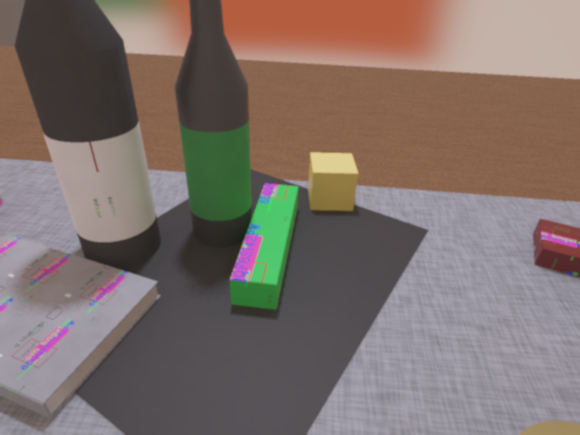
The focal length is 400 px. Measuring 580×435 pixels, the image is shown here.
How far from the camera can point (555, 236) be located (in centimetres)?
49.6

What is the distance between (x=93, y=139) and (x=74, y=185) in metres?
0.06

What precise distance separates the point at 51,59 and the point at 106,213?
15.2 cm

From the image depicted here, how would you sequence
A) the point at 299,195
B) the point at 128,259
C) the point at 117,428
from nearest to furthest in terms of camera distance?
the point at 117,428
the point at 128,259
the point at 299,195

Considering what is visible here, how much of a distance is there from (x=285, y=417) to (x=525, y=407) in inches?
7.91

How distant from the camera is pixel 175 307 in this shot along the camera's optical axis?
1.352ft

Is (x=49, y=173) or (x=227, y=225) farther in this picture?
(x=49, y=173)

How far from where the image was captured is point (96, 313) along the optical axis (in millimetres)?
376

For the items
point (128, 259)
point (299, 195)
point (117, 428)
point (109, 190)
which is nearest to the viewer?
point (117, 428)

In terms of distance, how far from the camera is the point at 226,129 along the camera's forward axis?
16.23 inches

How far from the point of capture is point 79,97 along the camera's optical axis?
347 mm

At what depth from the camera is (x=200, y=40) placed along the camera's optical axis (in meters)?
0.38

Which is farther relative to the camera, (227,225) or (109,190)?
(227,225)

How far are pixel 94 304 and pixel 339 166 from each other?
34.1cm

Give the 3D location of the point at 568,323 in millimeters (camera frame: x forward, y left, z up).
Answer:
(415, -287, -109)

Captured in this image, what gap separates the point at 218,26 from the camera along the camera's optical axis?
1.247ft

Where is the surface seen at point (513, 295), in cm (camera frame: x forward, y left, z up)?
(44.5, -24.7, -8.7)

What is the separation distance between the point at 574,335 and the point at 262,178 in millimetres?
443

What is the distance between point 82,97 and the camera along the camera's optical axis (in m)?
0.35

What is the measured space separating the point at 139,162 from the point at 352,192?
280mm

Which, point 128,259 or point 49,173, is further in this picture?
point 49,173

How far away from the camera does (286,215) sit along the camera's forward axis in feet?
1.62

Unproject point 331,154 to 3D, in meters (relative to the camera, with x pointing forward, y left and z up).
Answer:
(0.582, -0.060, 0.091)
